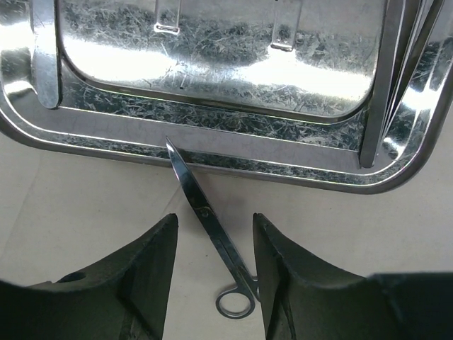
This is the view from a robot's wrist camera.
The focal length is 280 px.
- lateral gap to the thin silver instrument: Right: 1.8 cm
